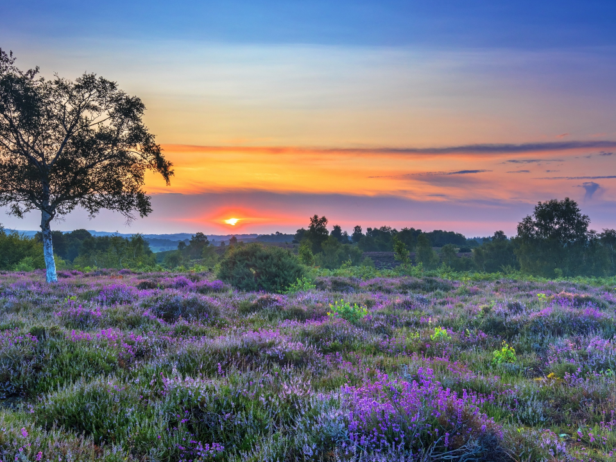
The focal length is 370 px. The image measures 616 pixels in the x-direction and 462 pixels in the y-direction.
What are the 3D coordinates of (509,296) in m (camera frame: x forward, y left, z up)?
(15.04, -7.77, -2.54)

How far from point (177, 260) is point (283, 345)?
71.7 metres

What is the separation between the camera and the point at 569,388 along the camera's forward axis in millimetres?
5099

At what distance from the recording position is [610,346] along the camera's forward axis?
6.48m

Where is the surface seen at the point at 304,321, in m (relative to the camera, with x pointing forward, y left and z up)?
(9.38, 0.12, -2.30)

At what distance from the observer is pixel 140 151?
64.3ft

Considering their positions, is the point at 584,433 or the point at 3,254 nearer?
the point at 584,433

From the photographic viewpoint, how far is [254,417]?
3.80 m

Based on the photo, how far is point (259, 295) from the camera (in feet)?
43.1

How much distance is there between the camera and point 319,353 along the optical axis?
641cm

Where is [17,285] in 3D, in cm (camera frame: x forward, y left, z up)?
(1380, 1155, -219)

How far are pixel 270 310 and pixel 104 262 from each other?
181ft

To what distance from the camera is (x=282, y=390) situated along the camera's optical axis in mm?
4324

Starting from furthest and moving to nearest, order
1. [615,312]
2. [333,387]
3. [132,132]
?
1. [132,132]
2. [615,312]
3. [333,387]

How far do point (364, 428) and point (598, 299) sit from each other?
43.1 ft

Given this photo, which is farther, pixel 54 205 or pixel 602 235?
pixel 602 235

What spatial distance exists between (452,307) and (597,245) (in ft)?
253

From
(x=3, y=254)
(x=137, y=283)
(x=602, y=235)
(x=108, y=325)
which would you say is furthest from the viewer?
(x=602, y=235)

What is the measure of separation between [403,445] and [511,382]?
295 cm

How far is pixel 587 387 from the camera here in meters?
5.00

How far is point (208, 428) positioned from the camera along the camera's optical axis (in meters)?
3.70

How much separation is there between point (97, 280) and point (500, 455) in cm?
1942

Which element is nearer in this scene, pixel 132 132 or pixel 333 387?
pixel 333 387
